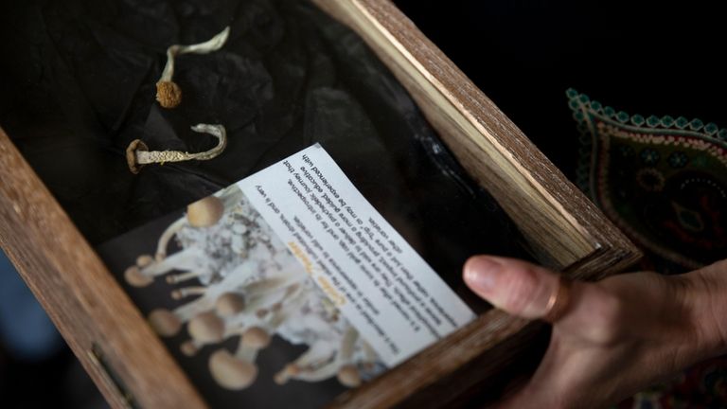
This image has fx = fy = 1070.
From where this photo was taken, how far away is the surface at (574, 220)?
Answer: 52.3cm
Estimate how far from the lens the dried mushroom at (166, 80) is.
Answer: 59.0cm
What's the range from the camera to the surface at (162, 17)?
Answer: 62.9cm
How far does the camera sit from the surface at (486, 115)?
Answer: 55.2cm
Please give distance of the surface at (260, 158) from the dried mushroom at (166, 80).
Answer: 7.9cm
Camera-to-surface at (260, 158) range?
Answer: 55.5cm
